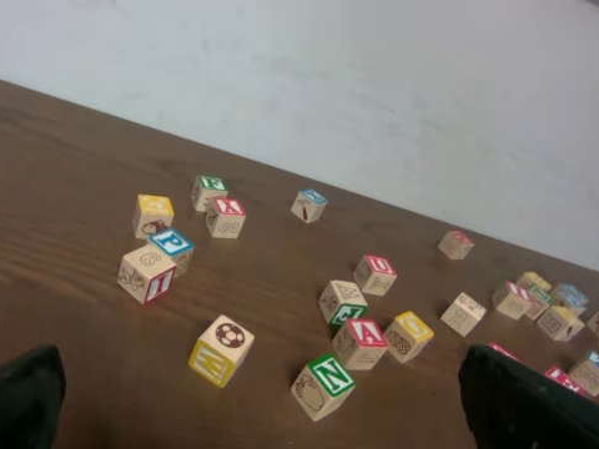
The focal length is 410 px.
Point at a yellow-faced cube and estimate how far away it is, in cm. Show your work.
Location: (154, 213)
Opposite edges: (134, 216), (174, 216)
Size in the image = 174 - 134 = 40 px
True size: about 3.6 cm
Depth = focal length * true size / size in the image = 410 * 3.6 / 40 = 36.9 cm
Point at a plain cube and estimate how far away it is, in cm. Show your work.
Location: (146, 273)
Opposite edges: (126, 291), (164, 253)
Size in the image = sqrt((164 - 126)^2 + (291 - 253)^2) = 54 px
True size: about 4.1 cm
Depth = focal length * true size / size in the image = 410 * 4.1 / 54 = 31.1 cm
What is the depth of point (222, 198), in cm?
42.6
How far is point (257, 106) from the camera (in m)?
0.579
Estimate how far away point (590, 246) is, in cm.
73.7
